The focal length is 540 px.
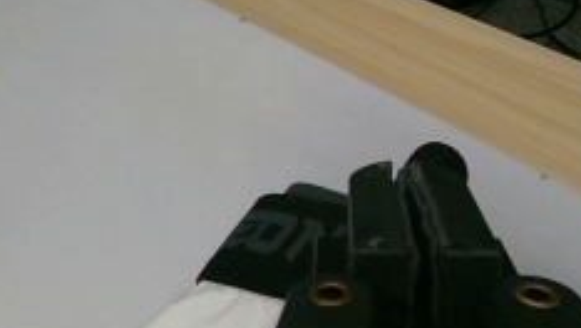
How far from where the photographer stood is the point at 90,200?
10.36 inches

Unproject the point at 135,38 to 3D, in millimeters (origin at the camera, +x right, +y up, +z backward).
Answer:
(-94, 77, -342)

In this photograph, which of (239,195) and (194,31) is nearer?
(239,195)

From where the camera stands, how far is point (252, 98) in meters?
0.29

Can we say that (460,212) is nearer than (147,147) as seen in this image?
Yes

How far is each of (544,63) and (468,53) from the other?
0.04 m

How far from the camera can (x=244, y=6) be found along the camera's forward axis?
0.38 metres

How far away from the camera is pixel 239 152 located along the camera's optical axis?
26.4 centimetres

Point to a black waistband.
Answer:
[269, 234]

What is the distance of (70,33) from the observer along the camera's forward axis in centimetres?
35.9

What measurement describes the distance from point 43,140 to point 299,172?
14.3 centimetres

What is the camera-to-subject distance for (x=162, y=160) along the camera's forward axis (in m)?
0.27

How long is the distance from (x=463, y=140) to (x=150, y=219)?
146mm

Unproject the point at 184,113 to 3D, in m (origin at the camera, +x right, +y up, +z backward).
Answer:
(-0.054, 0.027, -0.290)

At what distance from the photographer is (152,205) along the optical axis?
0.25 metres

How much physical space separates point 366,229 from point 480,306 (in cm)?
2.0

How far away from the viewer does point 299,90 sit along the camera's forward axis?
0.28 meters

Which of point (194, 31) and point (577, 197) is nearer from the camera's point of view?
point (577, 197)
